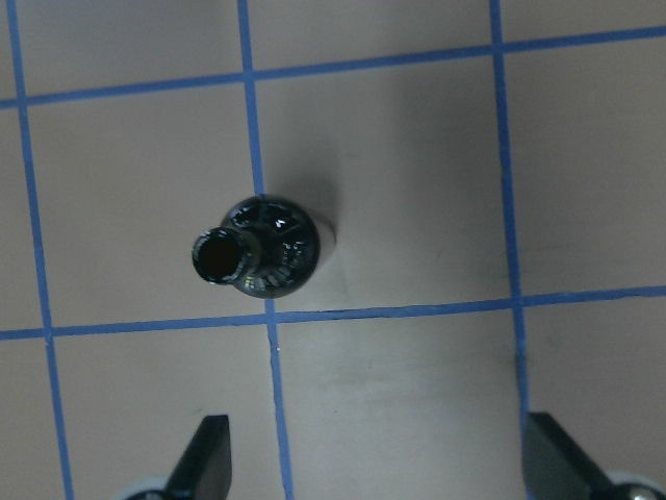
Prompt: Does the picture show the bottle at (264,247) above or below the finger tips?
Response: Above

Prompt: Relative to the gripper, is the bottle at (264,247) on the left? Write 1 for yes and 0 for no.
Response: 1

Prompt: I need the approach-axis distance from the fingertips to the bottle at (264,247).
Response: 11.2 centimetres

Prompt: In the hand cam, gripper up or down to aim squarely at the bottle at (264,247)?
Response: Up

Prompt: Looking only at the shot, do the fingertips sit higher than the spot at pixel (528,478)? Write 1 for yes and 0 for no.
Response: 1

